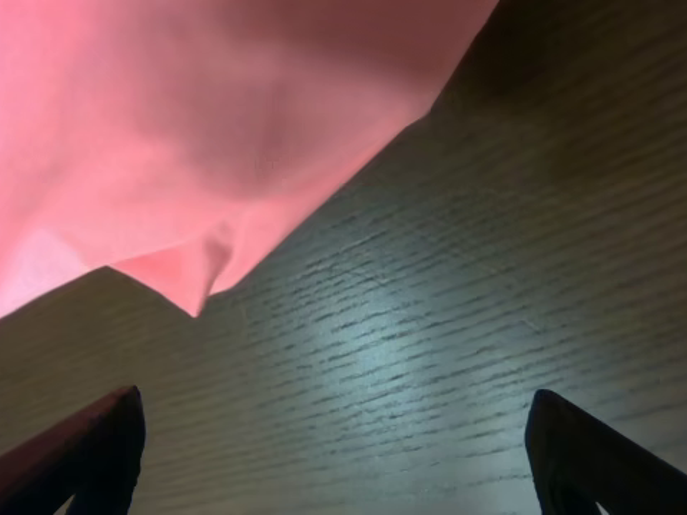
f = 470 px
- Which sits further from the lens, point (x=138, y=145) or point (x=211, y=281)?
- Point (x=211, y=281).
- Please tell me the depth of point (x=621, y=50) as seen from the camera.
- 12.5 cm.
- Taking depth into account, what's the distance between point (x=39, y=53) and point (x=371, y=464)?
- 18.9 cm.
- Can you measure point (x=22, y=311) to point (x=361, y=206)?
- 15.6 cm.
